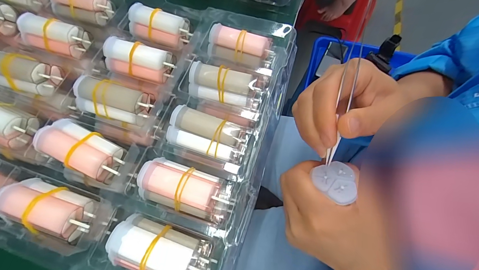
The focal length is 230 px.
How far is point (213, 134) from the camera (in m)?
0.199
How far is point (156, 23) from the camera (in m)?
0.253
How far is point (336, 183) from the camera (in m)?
0.184
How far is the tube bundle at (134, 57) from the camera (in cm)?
24.2
